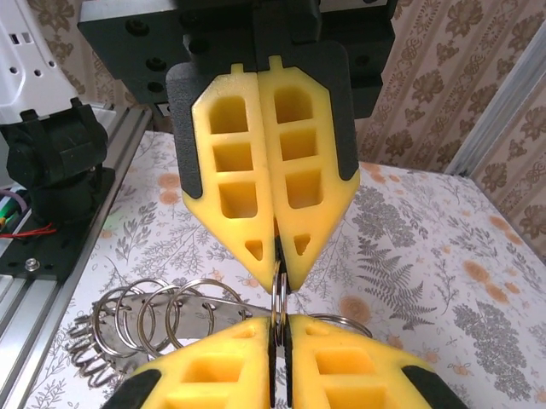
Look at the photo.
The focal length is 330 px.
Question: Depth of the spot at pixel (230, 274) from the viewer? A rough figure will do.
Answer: 41 centimeters

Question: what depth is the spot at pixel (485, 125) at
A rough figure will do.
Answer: 74 centimeters

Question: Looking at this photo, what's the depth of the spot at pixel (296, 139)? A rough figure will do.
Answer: 10 centimeters

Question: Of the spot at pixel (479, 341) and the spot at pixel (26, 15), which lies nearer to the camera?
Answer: The spot at pixel (26, 15)

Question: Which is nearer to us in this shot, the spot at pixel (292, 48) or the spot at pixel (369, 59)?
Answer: The spot at pixel (292, 48)

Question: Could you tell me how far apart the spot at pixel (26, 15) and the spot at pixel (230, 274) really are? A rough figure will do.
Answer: 33 centimeters

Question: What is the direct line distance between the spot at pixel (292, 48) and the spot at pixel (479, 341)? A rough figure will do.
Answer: 46 centimeters

